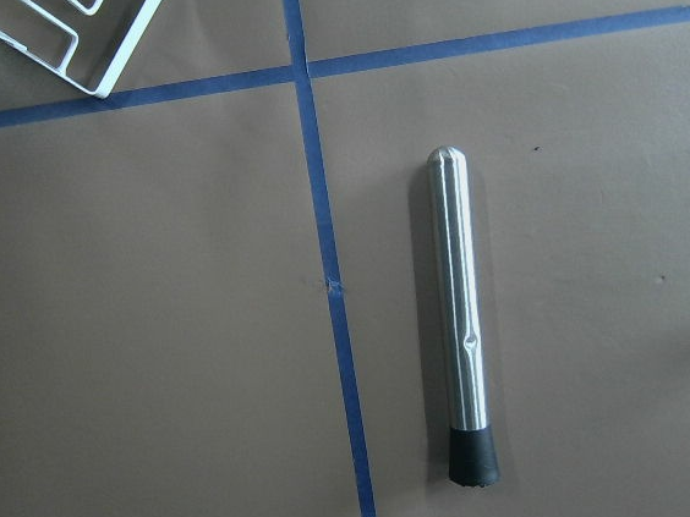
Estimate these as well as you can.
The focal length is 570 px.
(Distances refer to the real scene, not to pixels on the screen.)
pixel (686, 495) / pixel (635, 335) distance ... 115 millimeters
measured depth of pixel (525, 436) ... 367 millimeters
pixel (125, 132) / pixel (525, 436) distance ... 319 millimeters
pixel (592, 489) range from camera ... 368 millimeters
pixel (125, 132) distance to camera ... 354 millimeters
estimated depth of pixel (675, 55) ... 344 millimeters
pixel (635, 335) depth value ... 360 millimeters
